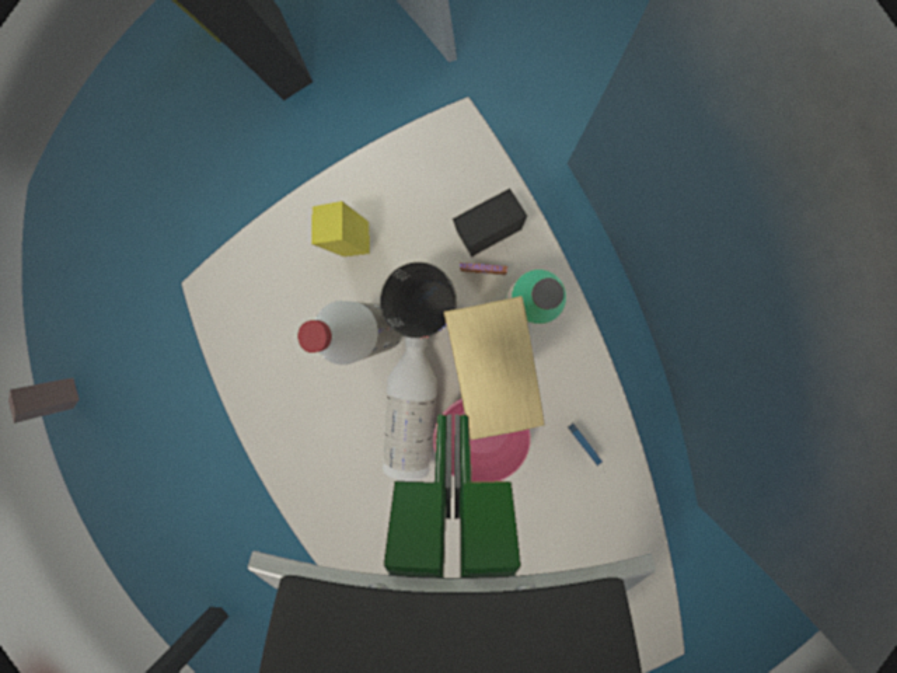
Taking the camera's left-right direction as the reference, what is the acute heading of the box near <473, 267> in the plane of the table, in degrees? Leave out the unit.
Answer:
5
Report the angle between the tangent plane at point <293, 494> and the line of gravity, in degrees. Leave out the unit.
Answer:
90
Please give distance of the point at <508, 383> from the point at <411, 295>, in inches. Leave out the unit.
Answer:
11.0
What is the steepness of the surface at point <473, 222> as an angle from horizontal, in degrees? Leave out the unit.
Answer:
0
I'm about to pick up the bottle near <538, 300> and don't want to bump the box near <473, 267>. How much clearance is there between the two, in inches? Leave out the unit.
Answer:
0.7
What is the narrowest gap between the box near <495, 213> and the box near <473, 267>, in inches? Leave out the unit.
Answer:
0.5
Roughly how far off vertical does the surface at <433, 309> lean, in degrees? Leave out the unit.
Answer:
90
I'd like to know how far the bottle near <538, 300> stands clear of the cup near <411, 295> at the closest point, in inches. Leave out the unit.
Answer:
2.5
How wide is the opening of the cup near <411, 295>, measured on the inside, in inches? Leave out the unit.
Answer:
3.4
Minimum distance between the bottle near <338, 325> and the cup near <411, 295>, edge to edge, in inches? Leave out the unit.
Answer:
0.2
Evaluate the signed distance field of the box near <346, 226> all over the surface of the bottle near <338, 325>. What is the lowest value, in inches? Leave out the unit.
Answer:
3.1
